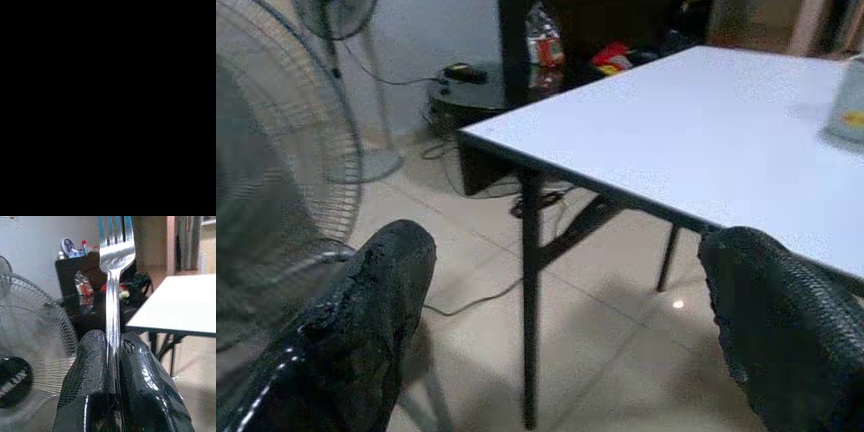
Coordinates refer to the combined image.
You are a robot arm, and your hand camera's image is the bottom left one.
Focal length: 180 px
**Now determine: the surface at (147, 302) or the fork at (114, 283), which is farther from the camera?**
Between the surface at (147, 302) and the fork at (114, 283), the more distant from the lens is the surface at (147, 302).

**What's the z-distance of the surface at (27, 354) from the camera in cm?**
The surface at (27, 354) has a depth from the camera of 36.3 centimeters.

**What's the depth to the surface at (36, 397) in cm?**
The surface at (36, 397) appears at a camera distance of 37.0 centimeters.

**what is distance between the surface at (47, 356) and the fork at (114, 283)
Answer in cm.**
The distance separating the surface at (47, 356) and the fork at (114, 283) is roughly 34.4 centimeters.

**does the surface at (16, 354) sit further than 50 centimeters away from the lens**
no

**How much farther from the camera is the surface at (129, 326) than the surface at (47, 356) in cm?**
The front-to-back separation from the surface at (47, 356) back to the surface at (129, 326) is 20.0 centimeters.

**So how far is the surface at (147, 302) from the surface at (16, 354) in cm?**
The surface at (147, 302) and the surface at (16, 354) sit about 60.0 centimeters from each other.

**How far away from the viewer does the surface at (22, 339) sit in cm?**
Seen from the camera, the surface at (22, 339) lies at a depth of 35.9 centimeters.

